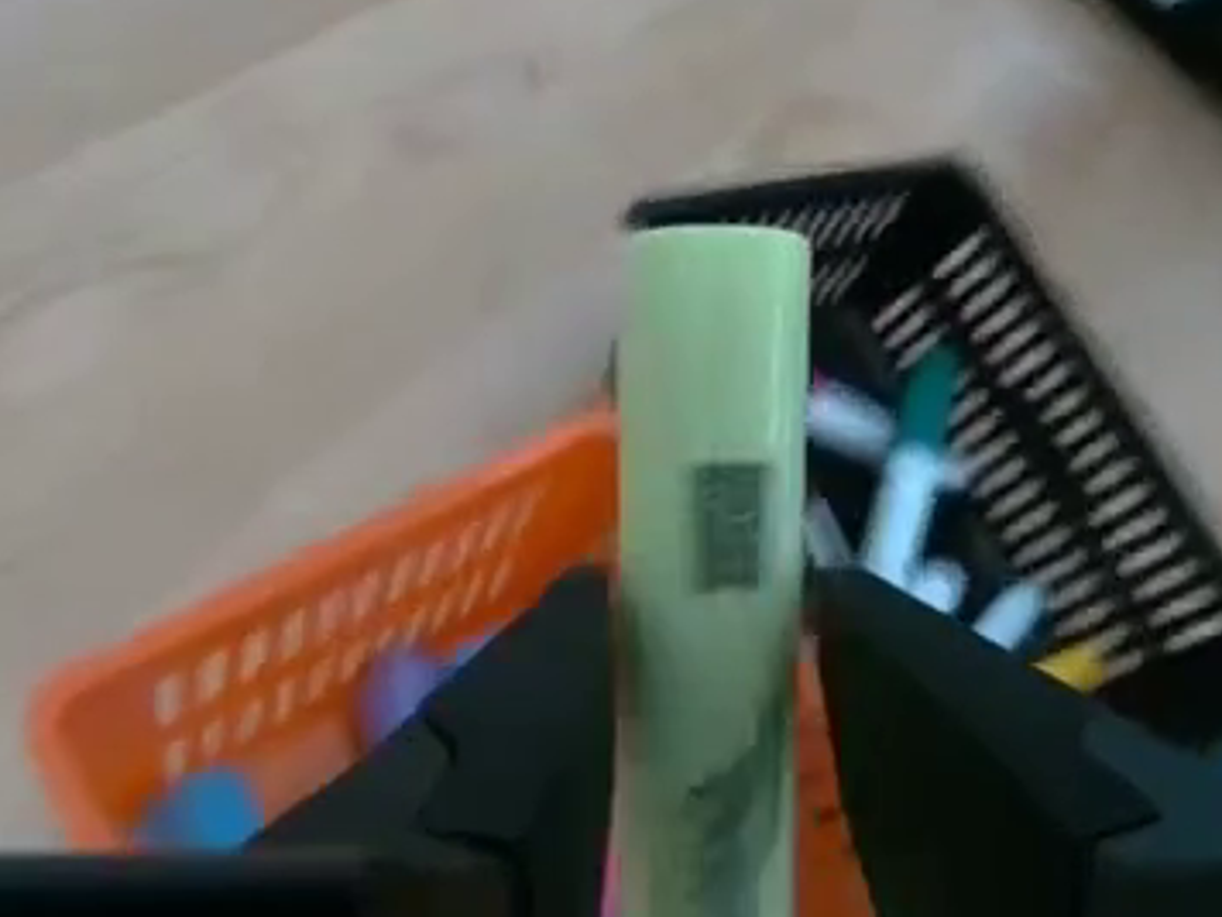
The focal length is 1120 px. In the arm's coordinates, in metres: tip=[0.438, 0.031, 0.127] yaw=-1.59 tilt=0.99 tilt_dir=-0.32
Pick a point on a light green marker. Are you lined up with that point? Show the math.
Light green marker: at (705, 520)
Going straight down, the gripper lands at: (706, 608)
Error right in the picture ≈ -0.008 m
Error up in the picture ≈ 0.001 m
Picture right, in the arm's axes = (cos(yaw), sin(yaw)) = (cos(-1.59), sin(-1.59)) = (-0.019, -1.000)
Picture up, in the arm's axes = (-sin(yaw), cos(yaw)) = (1.000, -0.019)
Move = error right × picture right + error up × picture up = -0.008 × (-0.019, -1.000) + 0.001 × (1.000, -0.019) = (0.001, 0.008) m
Target = tip + move = (0.438, 0.031) + (0.001, 0.008) = (0.439, 0.039) m
Distance to move = √(0.001² + 0.008²) = 0.008 m
Lined up (within 0.02 m)? 0.008 < 0.02, so yes
